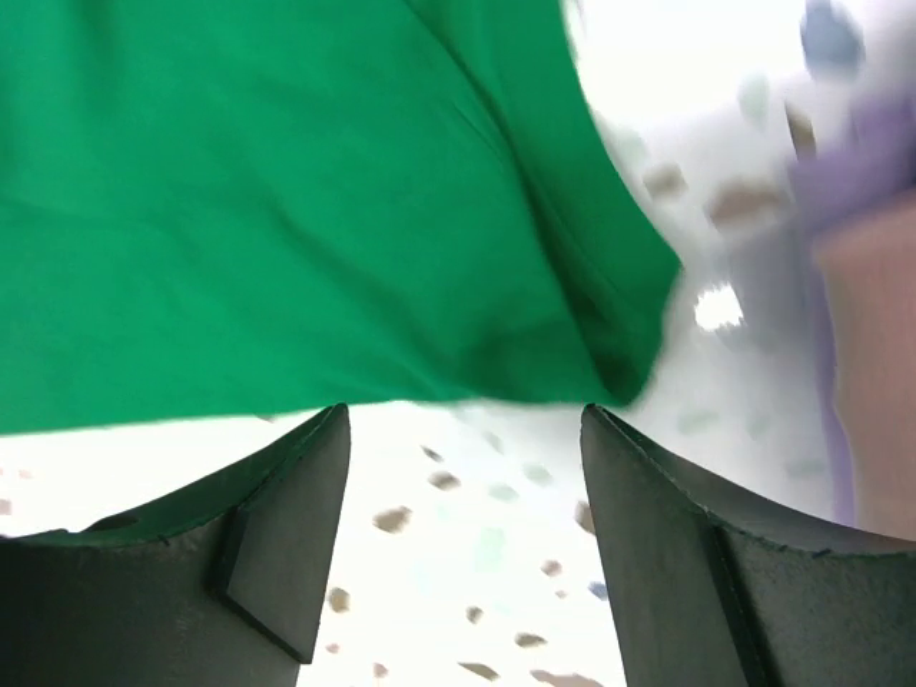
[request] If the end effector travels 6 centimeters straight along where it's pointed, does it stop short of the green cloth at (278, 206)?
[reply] yes
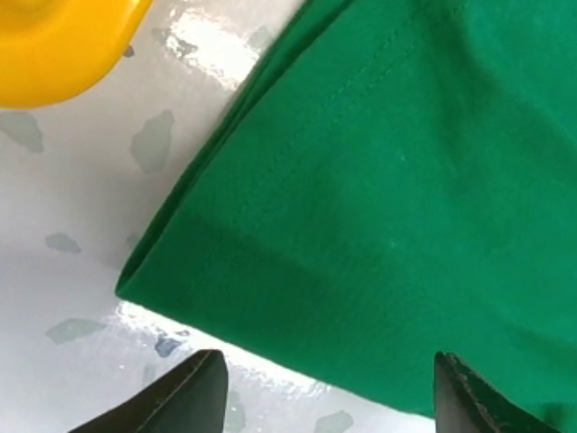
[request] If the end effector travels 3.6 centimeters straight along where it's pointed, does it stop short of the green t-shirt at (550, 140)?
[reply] yes
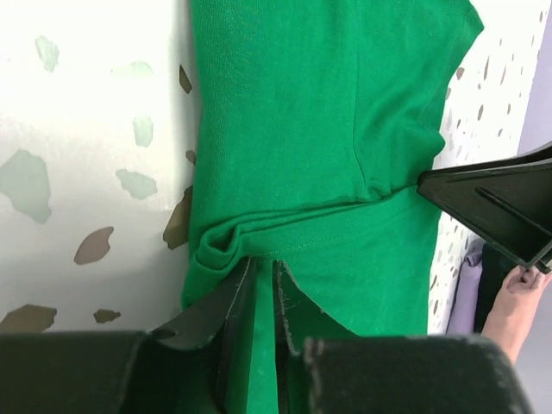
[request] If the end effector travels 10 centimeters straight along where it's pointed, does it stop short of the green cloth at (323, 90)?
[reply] no
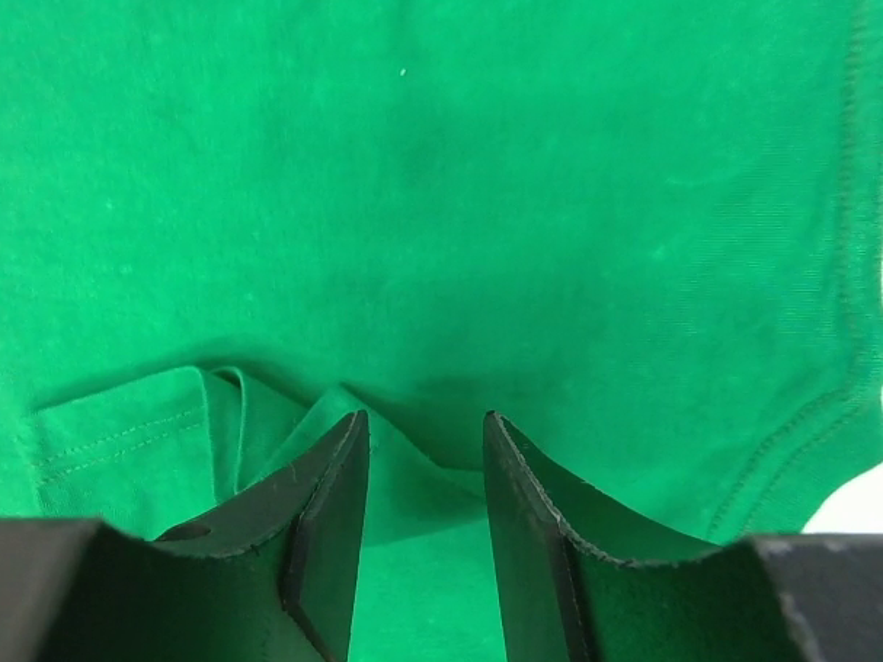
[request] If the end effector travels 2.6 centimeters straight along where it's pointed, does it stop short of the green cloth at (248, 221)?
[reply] yes
